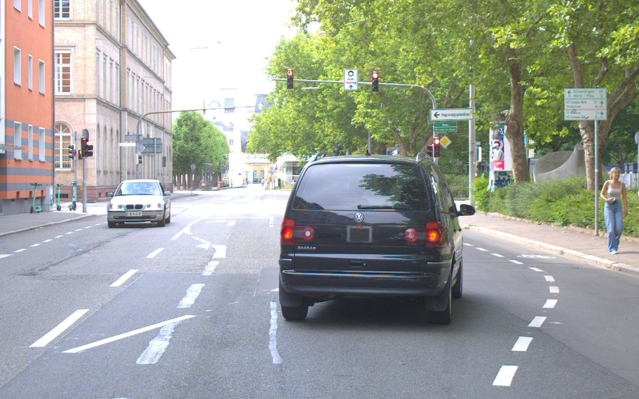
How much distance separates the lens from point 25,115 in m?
45.3

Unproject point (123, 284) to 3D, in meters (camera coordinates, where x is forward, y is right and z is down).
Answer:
(17.22, -2.72, 1.17)

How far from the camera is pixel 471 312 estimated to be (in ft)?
46.7

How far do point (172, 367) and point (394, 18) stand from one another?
38860 mm

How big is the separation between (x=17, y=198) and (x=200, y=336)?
111 feet

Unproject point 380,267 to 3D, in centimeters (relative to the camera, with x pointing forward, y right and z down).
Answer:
(1184, 58, 64)

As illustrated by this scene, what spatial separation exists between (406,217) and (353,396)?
11.2 feet

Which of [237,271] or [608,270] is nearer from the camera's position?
[237,271]

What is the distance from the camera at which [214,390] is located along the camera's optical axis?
8.87 metres

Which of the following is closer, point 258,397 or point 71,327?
point 258,397

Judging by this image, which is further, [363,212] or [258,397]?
[363,212]

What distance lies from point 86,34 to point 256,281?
5456 cm

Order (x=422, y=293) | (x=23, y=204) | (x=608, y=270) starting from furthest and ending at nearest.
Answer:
(x=23, y=204), (x=608, y=270), (x=422, y=293)

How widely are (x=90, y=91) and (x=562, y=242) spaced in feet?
152

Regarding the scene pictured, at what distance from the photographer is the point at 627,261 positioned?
72.7 ft

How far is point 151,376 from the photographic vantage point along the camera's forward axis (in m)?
9.59

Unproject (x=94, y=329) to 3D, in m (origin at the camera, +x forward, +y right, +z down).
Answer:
(12.22, -2.22, 1.27)

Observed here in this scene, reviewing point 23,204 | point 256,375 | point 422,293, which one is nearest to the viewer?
point 256,375

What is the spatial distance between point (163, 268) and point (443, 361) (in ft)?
33.7

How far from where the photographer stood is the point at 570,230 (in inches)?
1282

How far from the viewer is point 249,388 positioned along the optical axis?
8.89 metres

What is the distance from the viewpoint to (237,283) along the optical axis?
17.5 meters

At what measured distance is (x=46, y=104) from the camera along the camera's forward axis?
49160 millimetres
